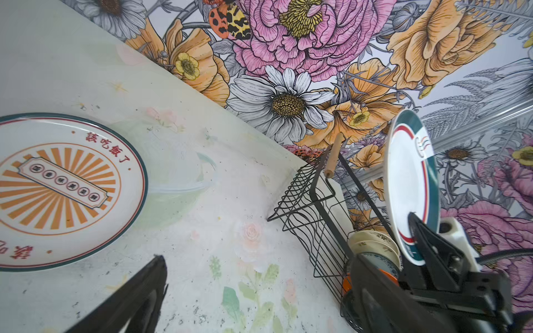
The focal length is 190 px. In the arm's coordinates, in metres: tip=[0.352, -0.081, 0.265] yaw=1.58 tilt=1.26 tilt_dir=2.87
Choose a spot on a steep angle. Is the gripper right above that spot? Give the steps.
Steep angle: pixel (409, 187)
Going straight down, the gripper lands at: (126, 305)
Error right in the picture ≈ 0.244 m
Error up in the picture ≈ 0.120 m
Picture right, in the arm's axes = (cos(yaw), sin(yaw)) = (cos(1.58), sin(1.58)) = (-0.009, 1.000)
Picture up, in the arm's axes = (-sin(yaw), cos(yaw)) = (-1.000, -0.009)
Move = error right * picture right + error up * picture up = 0.244 * (-0.009, 1.000) + 0.120 * (-1.000, -0.009) = (-0.122, 0.243) m
New position = tip + move = (0.352, -0.081) + (-0.122, 0.243) = (0.230, 0.162) m
Length of the move = sqrt((-0.122)^2 + 0.243^2) = 0.272 m
Lined up (within 0.02 m)? 0.272 >= 0.02, so no
